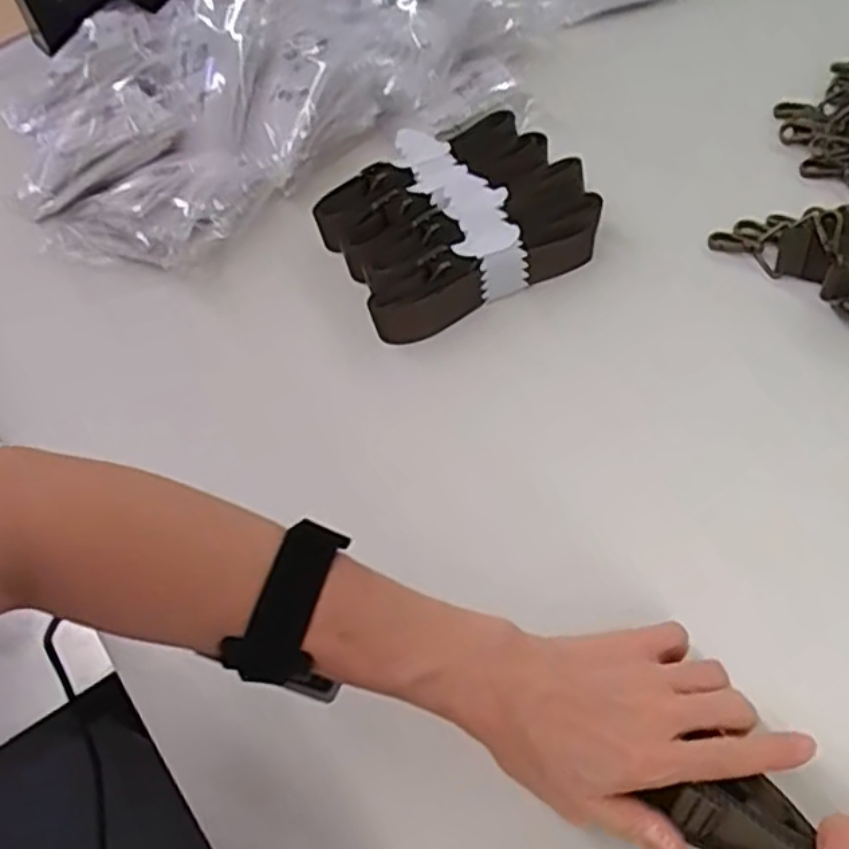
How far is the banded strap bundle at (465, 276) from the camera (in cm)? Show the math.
Edge pixels: (375, 326), (600, 220)
Actual size ≈ 18.8 cm
Size in the image = √((600 - 375)² + (326 - 220)²) = 249 px
Focal length ≈ 800 px
Distance = focal length · actual size / size in the image = 800 · 18.8 / 249 = 60.4 cm
